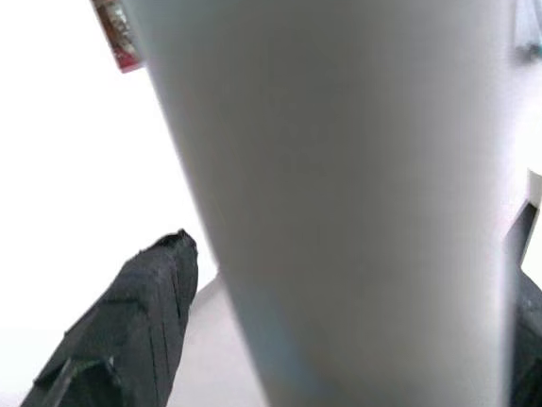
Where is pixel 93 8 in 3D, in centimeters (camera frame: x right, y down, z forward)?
(-42.3, -46.5, 91.1)

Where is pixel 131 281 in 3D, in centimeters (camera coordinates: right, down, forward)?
(-2.8, 1.6, 7.6)

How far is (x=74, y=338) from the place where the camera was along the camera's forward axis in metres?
0.065

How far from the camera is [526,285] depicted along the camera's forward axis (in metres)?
0.066

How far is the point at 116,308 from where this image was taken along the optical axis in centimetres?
7.0

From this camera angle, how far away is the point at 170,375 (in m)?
0.082

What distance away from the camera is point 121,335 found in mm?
64

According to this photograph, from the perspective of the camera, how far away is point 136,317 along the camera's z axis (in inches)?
2.68

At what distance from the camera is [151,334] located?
0.073m

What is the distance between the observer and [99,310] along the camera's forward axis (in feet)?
0.229

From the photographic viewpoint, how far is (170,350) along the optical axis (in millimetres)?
83
